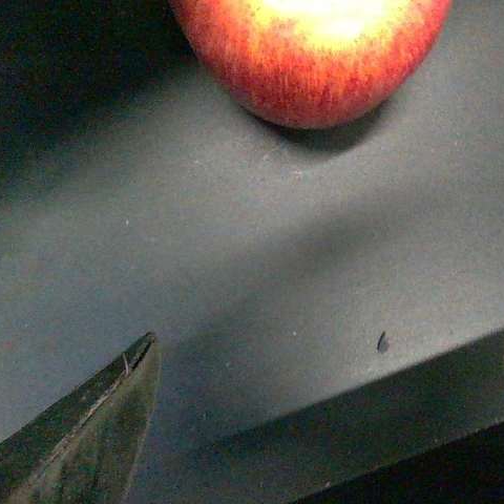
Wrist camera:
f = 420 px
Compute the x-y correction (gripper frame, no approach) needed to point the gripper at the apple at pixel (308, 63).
0.006 m left, 0.060 m up.
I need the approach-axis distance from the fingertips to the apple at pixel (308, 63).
0.030 m.
